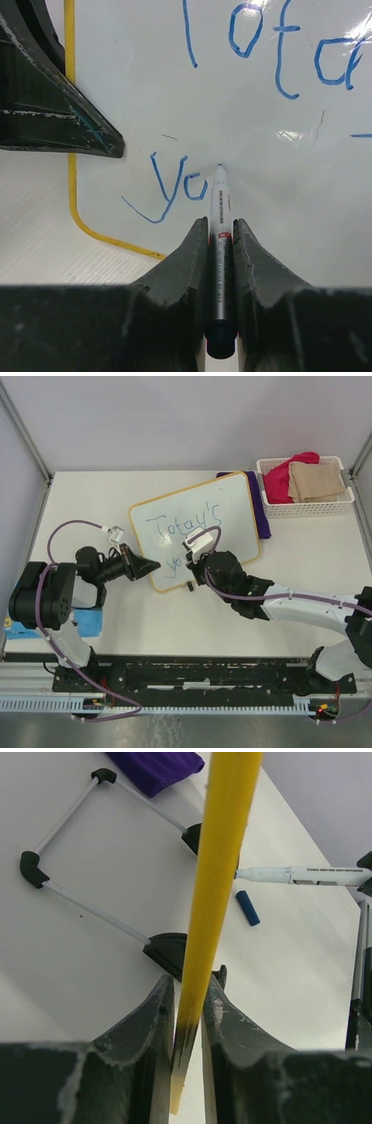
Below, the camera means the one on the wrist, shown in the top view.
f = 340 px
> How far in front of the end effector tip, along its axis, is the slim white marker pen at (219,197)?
About 2.3 centimeters along the axis.
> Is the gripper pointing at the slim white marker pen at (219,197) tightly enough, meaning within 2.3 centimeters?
yep
